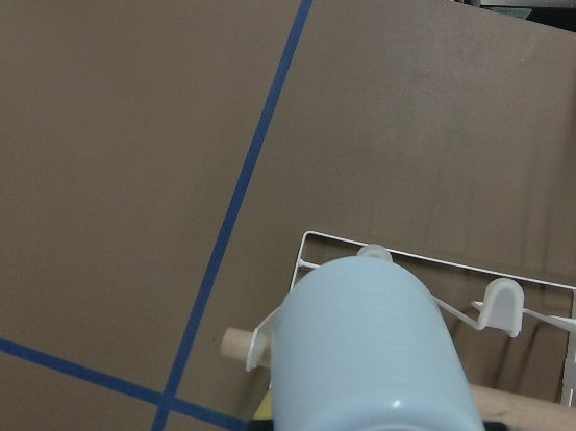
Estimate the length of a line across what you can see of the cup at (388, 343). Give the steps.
Actual span ≈ 5.8 cm
Endpoints: (272, 343), (452, 343)
Span in the image = 452 - 272 = 180 px
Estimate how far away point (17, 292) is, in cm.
40.3
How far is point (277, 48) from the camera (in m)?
0.435
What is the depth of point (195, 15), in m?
0.441
